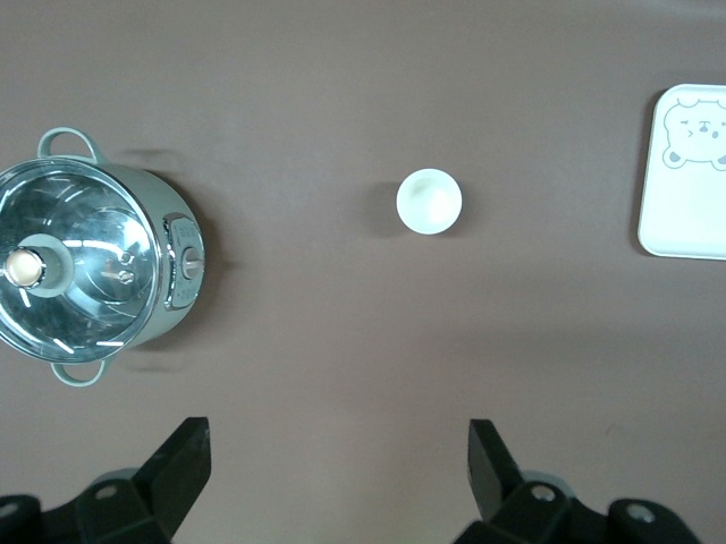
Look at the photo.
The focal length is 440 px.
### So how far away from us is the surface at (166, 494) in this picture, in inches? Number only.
5

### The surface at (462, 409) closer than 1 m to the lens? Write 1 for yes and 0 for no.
1

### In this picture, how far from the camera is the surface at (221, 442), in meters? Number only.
0.67

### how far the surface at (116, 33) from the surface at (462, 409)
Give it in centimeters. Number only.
72

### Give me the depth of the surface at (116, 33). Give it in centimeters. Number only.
60

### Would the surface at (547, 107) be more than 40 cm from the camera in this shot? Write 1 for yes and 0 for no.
1

